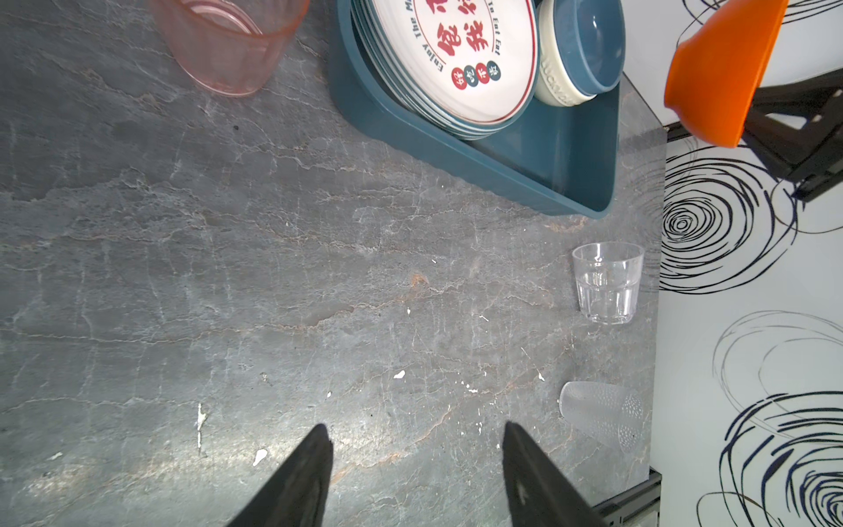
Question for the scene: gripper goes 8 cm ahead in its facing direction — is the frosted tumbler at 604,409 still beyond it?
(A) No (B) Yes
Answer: B
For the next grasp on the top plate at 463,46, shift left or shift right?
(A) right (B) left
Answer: A
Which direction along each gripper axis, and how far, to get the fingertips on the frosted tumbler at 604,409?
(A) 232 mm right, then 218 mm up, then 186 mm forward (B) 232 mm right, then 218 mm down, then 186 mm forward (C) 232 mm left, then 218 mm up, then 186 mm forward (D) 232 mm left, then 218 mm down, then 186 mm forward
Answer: B
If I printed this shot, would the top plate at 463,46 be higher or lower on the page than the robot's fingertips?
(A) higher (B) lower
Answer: A
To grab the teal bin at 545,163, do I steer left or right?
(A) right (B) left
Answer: A
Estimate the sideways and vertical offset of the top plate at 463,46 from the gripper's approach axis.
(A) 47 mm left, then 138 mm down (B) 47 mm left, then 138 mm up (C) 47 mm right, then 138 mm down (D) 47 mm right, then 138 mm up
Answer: D
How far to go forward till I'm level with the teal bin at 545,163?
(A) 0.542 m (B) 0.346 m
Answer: B
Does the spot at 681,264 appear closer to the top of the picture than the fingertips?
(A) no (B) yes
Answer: B
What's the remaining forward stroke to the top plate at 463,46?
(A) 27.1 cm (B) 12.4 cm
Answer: A
